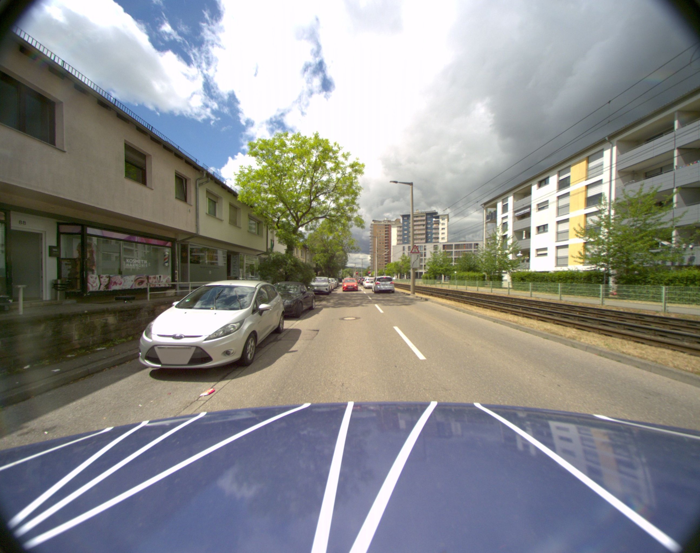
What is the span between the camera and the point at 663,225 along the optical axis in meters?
14.8

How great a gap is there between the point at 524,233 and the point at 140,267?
4135 centimetres

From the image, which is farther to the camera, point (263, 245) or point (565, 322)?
point (263, 245)

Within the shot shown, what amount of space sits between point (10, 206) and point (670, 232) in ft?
101

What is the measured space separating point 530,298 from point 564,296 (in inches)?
109

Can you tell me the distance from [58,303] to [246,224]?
11422mm

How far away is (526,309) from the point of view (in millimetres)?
11953

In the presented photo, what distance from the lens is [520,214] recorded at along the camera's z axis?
1352 inches

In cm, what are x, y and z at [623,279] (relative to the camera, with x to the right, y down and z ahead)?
(1828, 3, 1651)

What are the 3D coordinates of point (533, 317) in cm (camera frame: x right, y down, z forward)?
(697, 146, 939)

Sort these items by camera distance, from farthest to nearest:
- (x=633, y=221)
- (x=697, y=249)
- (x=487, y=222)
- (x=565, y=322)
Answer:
(x=487, y=222)
(x=633, y=221)
(x=697, y=249)
(x=565, y=322)

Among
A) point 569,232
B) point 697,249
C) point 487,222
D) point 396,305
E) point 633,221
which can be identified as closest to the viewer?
point 396,305

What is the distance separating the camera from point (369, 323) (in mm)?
8475

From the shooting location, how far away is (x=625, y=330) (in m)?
7.57

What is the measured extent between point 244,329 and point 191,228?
9842mm

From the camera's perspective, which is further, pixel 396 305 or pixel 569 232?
pixel 569 232

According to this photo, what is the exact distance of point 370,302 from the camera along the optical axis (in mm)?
15394

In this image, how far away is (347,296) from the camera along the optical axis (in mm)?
20785

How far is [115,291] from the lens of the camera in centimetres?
861

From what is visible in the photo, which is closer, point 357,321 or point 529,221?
point 357,321

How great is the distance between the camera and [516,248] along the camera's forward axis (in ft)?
99.6

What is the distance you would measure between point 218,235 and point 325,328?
9801 millimetres

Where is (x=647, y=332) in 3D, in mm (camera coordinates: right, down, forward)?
(8460, 1516, 7026)
